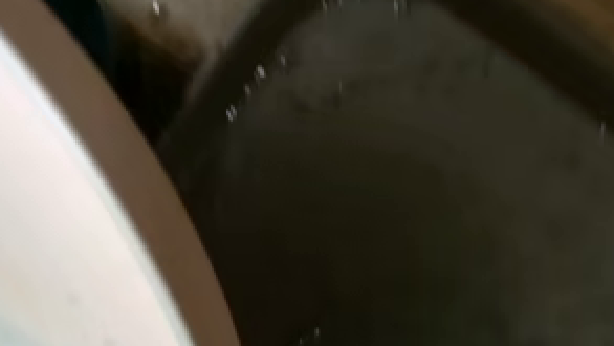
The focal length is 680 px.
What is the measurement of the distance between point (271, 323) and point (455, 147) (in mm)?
80

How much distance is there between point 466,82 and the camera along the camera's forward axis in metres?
0.207

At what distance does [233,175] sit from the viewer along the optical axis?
0.709 ft

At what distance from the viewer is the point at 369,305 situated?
0.706 feet

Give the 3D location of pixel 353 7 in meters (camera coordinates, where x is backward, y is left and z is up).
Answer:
(-0.209, -0.013, 0.049)

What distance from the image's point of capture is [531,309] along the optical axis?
0.210 m

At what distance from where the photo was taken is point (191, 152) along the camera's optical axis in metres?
0.217

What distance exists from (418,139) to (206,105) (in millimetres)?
66

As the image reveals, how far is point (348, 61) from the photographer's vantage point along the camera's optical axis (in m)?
0.210

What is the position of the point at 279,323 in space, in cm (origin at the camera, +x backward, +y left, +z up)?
(-21.8, 0.9, -4.9)

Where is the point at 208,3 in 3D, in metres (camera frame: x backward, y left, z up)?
(-0.214, 0.031, 0.053)

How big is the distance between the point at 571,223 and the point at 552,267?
0.014 metres

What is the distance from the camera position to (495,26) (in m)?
0.205

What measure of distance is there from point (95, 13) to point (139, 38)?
16 mm

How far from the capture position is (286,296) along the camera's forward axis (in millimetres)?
218

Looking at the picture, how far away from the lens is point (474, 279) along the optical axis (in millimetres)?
211

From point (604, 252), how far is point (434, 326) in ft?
0.178

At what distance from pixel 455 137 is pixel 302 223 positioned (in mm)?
53
